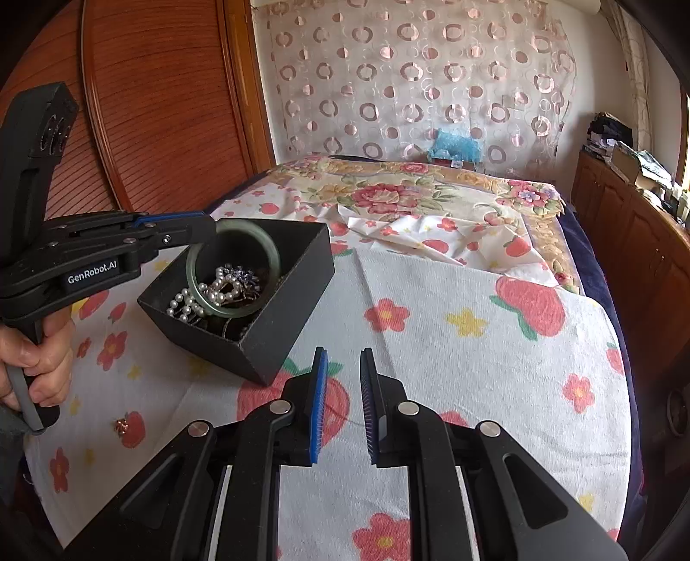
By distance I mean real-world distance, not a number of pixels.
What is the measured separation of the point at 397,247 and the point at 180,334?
61.7 cm

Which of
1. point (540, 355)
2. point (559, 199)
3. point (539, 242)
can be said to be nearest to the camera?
point (540, 355)

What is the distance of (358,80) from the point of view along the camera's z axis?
4.787 ft

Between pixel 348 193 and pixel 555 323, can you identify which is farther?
pixel 348 193

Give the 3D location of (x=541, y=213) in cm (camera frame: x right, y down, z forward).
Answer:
(79.4, -31.1, 82.0)

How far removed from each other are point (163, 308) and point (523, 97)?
2.060m

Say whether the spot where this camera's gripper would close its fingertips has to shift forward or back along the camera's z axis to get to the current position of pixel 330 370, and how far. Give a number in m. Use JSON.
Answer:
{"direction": "forward", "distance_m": 0.053}

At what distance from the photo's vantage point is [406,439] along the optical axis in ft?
0.229

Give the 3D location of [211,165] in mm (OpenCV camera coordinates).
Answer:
(-588, -560, 982)

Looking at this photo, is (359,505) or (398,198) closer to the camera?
(359,505)

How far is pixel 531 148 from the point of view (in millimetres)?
1294

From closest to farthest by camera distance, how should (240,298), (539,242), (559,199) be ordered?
(240,298)
(539,242)
(559,199)

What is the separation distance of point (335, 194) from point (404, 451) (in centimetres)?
107.4

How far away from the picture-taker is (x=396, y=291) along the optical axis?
22.9 cm

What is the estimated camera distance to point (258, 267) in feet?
0.845

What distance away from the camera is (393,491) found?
4.61 inches

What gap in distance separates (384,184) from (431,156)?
808mm

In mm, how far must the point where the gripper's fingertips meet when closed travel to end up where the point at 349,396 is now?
49

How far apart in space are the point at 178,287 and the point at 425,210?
0.852 meters

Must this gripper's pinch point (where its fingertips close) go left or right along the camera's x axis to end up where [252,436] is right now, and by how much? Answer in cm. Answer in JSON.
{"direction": "left", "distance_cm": 2.7}

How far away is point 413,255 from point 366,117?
154.3 cm

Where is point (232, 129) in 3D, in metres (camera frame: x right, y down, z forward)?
(-0.531, -0.773, 1.020)

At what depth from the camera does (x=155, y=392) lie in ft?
0.565

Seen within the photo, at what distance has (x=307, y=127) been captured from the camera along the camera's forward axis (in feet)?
6.044

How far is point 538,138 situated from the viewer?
121.9 cm

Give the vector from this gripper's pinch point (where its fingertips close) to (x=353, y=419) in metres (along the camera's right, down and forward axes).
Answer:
(0.005, 0.044, 0.024)

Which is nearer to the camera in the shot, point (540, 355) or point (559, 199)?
point (540, 355)
